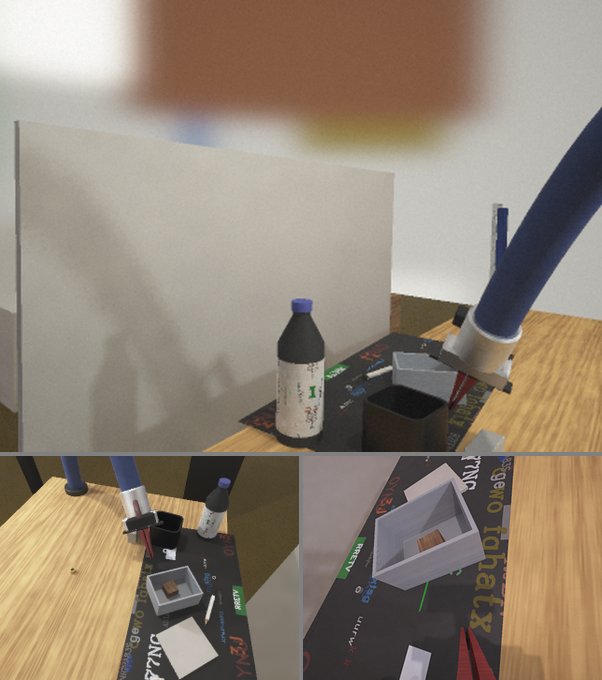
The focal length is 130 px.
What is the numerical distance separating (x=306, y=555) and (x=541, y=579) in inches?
25.33

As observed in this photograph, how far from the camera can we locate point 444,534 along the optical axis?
195 mm

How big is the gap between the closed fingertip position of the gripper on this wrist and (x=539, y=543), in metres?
0.12

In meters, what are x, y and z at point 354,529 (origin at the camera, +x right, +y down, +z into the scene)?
(-0.408, -0.160, 0.549)

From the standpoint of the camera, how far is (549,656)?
0.11m

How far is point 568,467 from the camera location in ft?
0.57

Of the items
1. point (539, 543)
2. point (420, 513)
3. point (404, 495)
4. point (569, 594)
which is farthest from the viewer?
point (404, 495)

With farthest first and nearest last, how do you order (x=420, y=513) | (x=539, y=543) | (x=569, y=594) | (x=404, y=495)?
(x=404, y=495) → (x=420, y=513) → (x=539, y=543) → (x=569, y=594)

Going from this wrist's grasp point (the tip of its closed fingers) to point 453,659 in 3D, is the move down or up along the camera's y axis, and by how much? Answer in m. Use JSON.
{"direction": "down", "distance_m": 0.036}

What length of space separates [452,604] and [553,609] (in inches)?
3.84

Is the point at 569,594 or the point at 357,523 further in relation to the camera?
the point at 357,523

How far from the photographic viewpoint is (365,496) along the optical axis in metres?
0.57

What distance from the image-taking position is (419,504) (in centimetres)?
17.2

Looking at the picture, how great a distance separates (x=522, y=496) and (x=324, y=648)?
1.155ft

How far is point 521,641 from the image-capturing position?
0.391ft

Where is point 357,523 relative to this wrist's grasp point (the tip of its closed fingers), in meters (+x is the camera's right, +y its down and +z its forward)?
(-0.411, -0.245, 0.446)

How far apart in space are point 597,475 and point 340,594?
1.316ft

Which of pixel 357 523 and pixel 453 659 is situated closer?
pixel 453 659

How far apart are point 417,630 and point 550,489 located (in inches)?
9.53

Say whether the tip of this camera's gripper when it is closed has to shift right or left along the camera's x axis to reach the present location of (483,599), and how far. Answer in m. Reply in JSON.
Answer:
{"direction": "right", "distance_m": 0.023}

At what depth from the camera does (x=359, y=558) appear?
0.810 feet

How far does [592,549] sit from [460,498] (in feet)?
0.46

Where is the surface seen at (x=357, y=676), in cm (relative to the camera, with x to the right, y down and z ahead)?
(-11.2, 12.9, 15.7)

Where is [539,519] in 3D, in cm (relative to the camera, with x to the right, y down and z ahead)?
(10.5, -5.9, 15.9)

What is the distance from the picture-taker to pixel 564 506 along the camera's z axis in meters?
0.15

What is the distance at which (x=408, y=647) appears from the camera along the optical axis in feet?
0.49
